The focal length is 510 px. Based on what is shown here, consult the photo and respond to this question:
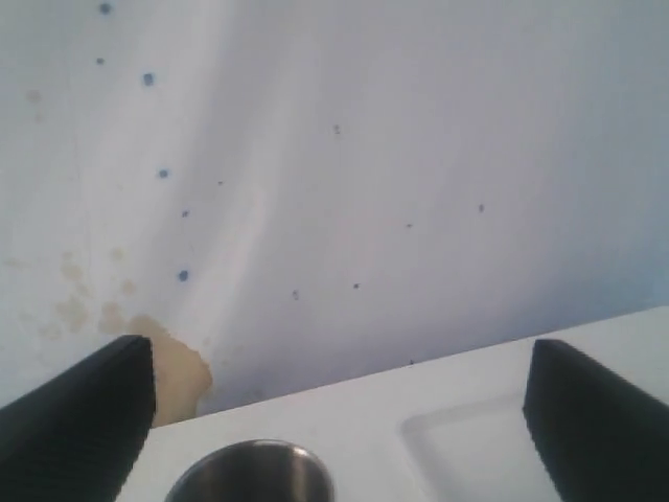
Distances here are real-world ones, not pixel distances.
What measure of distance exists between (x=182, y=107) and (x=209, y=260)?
0.146m

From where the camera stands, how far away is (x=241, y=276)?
20.30 inches

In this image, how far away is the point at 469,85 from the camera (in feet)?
1.783

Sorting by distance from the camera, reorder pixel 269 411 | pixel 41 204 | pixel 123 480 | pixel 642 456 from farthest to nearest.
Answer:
pixel 269 411, pixel 41 204, pixel 123 480, pixel 642 456

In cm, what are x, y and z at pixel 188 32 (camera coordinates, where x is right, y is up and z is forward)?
(-12.0, 16.2, 43.1)

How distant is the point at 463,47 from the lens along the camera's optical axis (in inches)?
20.74

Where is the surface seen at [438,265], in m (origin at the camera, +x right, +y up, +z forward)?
(0.123, -0.043, 0.602)

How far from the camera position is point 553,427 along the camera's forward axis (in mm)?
107

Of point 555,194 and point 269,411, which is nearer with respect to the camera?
point 269,411

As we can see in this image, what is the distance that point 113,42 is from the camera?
0.414 meters

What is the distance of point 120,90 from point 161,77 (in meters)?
0.034

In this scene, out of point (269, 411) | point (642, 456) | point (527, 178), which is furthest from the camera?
point (527, 178)

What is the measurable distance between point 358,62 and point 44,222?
12.26 inches

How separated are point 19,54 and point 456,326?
1.731 ft

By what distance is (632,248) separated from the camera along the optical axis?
2.345ft

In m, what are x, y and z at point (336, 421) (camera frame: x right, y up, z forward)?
(0.003, -0.189, 0.504)

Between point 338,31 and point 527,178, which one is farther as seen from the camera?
point 527,178

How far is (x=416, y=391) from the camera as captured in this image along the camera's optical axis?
21.52 inches

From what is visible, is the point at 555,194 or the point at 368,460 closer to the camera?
the point at 368,460

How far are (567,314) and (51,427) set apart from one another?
0.730 metres

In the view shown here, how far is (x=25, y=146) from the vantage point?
0.413 metres

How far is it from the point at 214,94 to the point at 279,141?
72 millimetres

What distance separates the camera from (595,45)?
0.585 m
